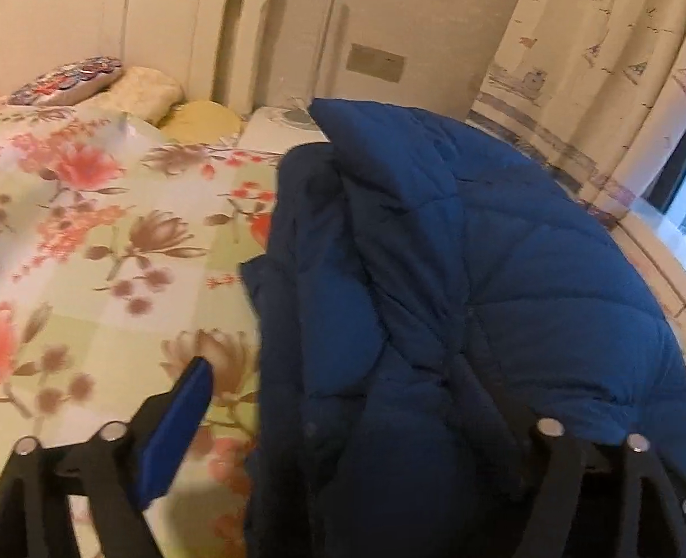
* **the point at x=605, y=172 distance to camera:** 45.7 centimetres.
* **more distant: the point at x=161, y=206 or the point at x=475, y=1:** The point at x=475, y=1.
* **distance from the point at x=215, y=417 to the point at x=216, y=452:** 1.9 centimetres.
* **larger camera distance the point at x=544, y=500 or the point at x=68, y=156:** The point at x=68, y=156.
